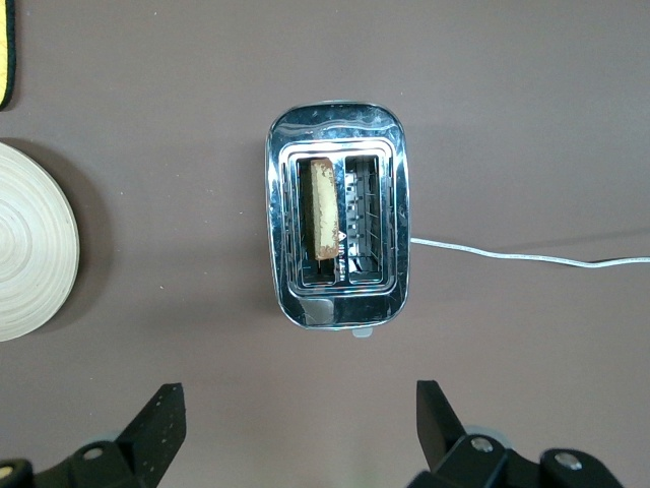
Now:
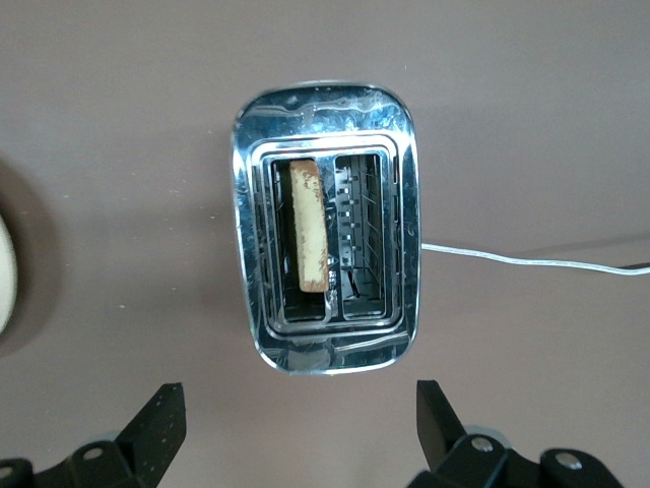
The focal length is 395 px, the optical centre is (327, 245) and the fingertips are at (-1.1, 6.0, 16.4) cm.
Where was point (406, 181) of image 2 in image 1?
[399, 175]
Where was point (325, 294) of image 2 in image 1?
[335, 260]
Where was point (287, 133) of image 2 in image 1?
[309, 138]
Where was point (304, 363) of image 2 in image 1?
[317, 319]
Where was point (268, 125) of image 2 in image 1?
[295, 132]
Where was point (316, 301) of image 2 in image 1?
[327, 273]
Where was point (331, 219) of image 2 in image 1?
[341, 205]
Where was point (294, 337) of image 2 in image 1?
[310, 296]
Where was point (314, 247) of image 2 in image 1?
[328, 219]
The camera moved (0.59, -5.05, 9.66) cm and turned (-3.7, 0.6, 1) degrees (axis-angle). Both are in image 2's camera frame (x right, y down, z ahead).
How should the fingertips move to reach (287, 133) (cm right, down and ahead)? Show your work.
Same point in image 1: (309, 138)
Lens distortion: small
With the camera's turn undone = (309, 138) rotated by (3.7, -0.6, -1) degrees = (302, 110)
Parallax in y = 110 - 133 = -23 px
Pixels from centre = 110 - 245 = -135 px
Depth = (focal length * move down - pixels from centre * move ahead) / parallax = (395 * (-5.05) - (-135) * 9.66) / (-23) = (-1994.75 - (-1304.1)) / (-23) = -690.65 / (-23) = 30.0 cm
Right of the camera = (x - centre x) * depth / focal length = (287 - 327) * 30.0 / 395 = -3.0 cm
Down from the camera = (y - centre y) * depth / focal length = (133 - 245) * 30.0 / 395 = -8.5 cm
Offset = (right, down, depth) - fingertips = (-3.0, -8.5, 30.0) - (-1.1, 6.0, 16.4) = (-1.9, -14.5, 13.6) cm
Between the fingers? no
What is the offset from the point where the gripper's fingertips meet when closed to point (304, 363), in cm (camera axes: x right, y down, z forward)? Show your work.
Same point in image 1: (317, 319)
Lens distortion: small
With the camera's turn undone = (317, 319) rotated by (3.7, -0.6, -1) degrees = (314, 293)
Parallax in y = 293 - 363 = -70 px
Pixels from centre = 293 - 245 = 48 px
Depth = (focal length * move down - pixels from centre * move ahead) / parallax = (395 * (-5.05) - 48 * 9.66) / (-70) = (-1994.75 - 463.68) / (-70) = -2458.43 / (-70) = 35.1 cm
Right of the camera = (x - centre x) * depth / focal length = (304 - 327) * 35.1 / 395 = -2.0 cm
Down from the camera = (y - centre y) * depth / focal length = (363 - 245) * 35.1 / 395 = 10.5 cm
Offset = (right, down, depth) - fingertips = (-2.0, 10.5, 35.1) - (-1.1, 6.0, 16.4) = (-0.9, 4.5, 18.7) cm
Between the fingers? no
